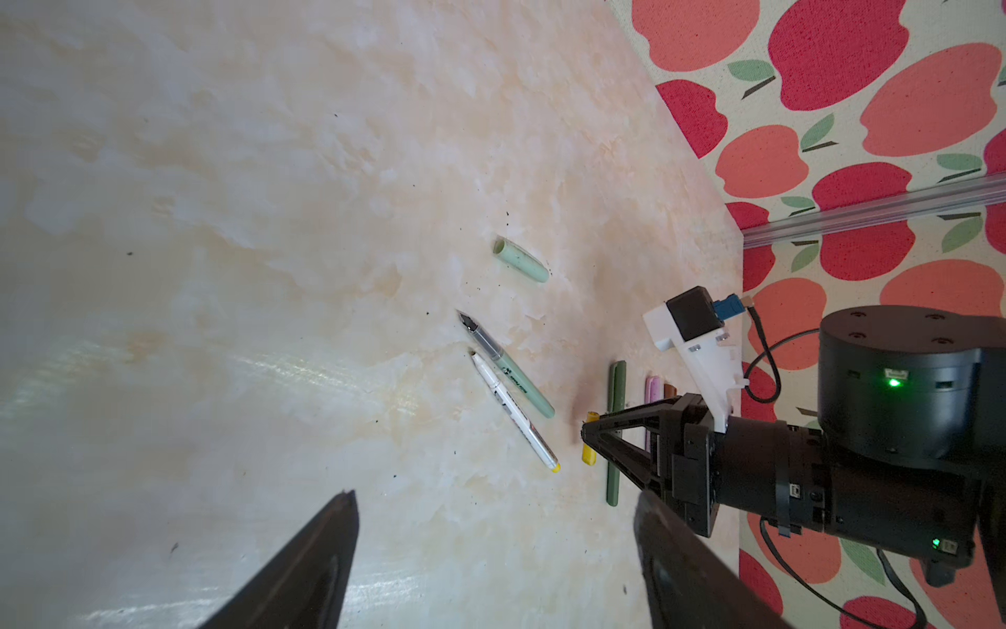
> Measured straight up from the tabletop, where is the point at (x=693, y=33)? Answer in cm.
It's 5.5 cm up.
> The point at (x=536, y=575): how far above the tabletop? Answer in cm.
Its height is 0.0 cm.
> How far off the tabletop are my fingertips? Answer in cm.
I'd estimate 13.4 cm.
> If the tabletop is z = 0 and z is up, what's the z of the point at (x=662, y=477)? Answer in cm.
It's 9.1 cm up.
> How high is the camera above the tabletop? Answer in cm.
The camera is at 20.9 cm.
